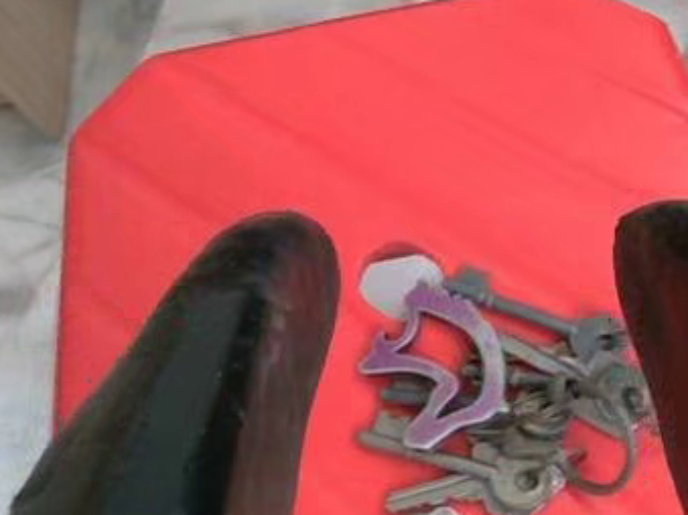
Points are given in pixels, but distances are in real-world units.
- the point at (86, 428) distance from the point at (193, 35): 0.951 metres
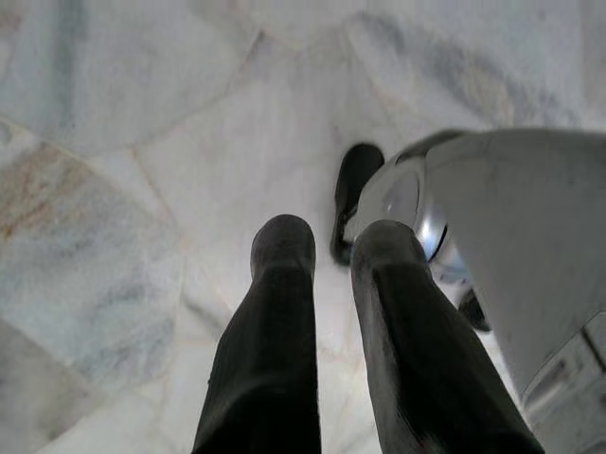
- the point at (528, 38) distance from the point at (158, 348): 0.782 metres
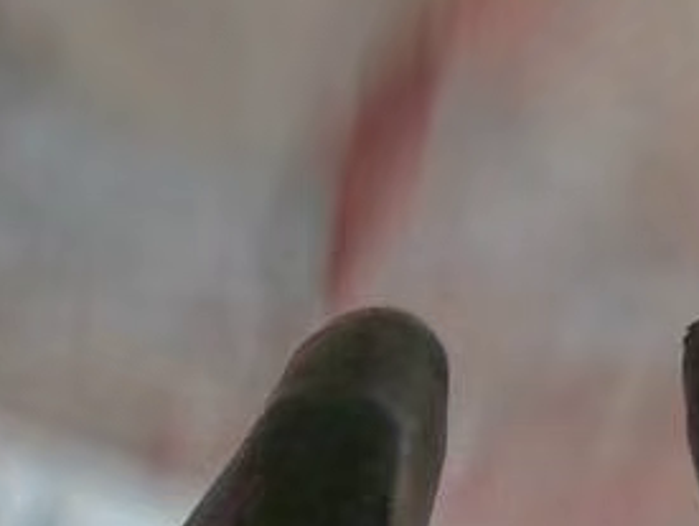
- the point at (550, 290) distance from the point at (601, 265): 0.021 metres
